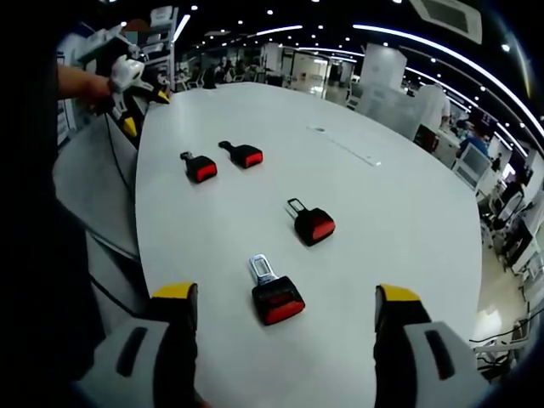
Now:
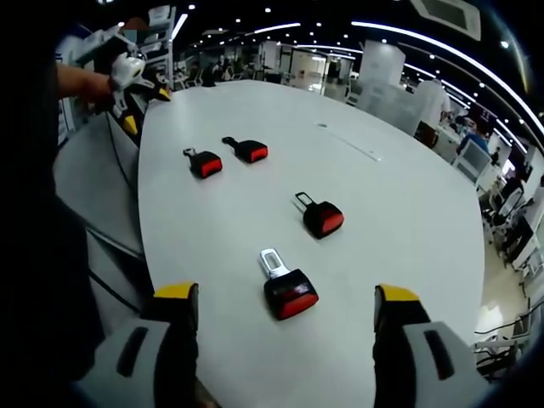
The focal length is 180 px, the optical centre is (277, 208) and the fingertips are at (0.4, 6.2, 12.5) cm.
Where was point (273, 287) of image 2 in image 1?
[260, 293]
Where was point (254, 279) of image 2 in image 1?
[244, 284]
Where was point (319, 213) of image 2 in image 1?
[310, 220]
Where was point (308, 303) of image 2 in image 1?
[295, 310]
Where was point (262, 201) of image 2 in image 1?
[255, 206]
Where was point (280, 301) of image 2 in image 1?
[267, 307]
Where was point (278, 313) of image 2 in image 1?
[265, 318]
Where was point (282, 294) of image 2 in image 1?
[269, 300]
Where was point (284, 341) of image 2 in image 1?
[274, 345]
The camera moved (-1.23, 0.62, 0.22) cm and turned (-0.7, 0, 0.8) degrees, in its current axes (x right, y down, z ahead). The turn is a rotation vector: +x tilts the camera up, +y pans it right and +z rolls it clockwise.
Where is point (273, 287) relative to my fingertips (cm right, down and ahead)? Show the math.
In image 1: (260, 293)
Lens distortion: small
Without the rotation = (260, 293) rotated by (0.7, 0, -0.8) degrees = (261, 291)
Shift in x = 261 - 273 = -12 px
Pixels from centre = 261 - 277 = -16 px
Depth = (focal length * move right - pixels from centre * move ahead) / shift = (180 * (-1.23) - (-16) * 0.22) / (-12) = (-221.4 - (-3.52)) / (-12) = -217.88 / (-12) = 18.2 cm
Right of the camera ~ -0.5 cm
Down from the camera ~ 8.6 cm
Offset = (right, down, depth) - fingertips = (-0.5, 8.6, 18.2) - (0.4, 6.2, 12.5) = (-0.9, 2.4, 5.7) cm
Between the fingers? no
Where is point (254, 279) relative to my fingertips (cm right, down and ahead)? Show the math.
In image 1: (244, 284)
Lens distortion: small
Without the rotation = (244, 284) rotated by (0.7, 0, -0.8) degrees = (245, 282)
Shift in x = 245 - 254 = -9 px, too small to triangulate
Depth by eye ~ 20.7 cm
Right of the camera ~ -2.8 cm
Down from the camera ~ 8.7 cm
Offset = (right, down, depth) - fingertips = (-2.8, 8.7, 20.7) - (0.4, 6.2, 12.5) = (-3.2, 2.5, 8.2) cm
Between the fingers? no
